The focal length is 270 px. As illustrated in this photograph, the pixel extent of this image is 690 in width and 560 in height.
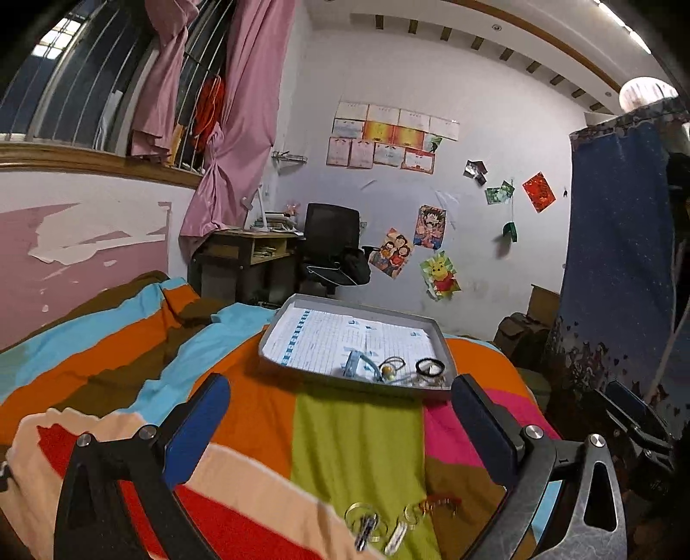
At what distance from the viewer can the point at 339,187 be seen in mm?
2177

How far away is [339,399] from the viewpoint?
1.343ft

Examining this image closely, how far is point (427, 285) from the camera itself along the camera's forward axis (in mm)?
2266

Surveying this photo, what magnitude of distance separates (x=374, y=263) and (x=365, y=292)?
0.896 ft

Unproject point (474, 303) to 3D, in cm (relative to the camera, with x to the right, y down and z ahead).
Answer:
(123.2, 2.5, 223.8)

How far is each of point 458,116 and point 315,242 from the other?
1.836 m

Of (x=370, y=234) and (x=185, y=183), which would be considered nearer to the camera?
(x=185, y=183)

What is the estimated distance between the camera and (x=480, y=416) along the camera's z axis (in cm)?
7.8

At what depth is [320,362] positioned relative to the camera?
0.464 metres

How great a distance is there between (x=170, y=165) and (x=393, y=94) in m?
2.085

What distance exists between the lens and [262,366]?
41.4cm

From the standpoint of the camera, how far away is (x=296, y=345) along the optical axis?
0.492 meters

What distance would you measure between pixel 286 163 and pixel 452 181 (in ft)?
4.937

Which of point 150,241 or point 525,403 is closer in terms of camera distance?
point 525,403

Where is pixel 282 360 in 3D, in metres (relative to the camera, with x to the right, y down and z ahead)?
(-0.104, 0.106, 0.454)

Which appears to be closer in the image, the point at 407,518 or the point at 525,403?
the point at 407,518

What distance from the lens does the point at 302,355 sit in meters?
0.472
